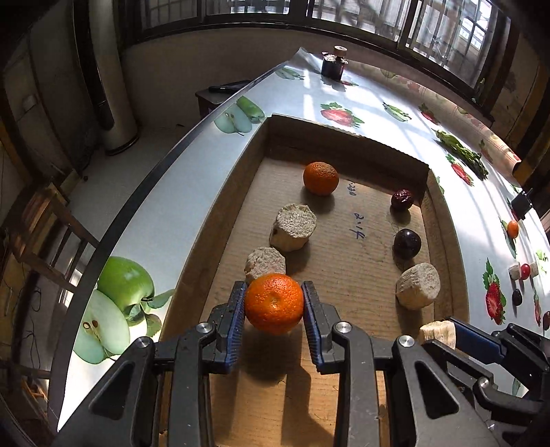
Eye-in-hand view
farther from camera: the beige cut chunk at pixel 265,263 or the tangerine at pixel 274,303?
The beige cut chunk
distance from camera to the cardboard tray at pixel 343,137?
About 19.9 centimetres
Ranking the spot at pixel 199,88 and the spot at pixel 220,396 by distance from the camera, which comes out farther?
The spot at pixel 199,88
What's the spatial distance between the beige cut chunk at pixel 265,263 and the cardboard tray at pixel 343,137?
About 15.7 centimetres
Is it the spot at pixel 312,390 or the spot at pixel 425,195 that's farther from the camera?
The spot at pixel 425,195
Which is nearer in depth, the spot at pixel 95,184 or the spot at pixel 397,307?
The spot at pixel 397,307
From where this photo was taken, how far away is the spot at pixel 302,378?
About 11.1 centimetres
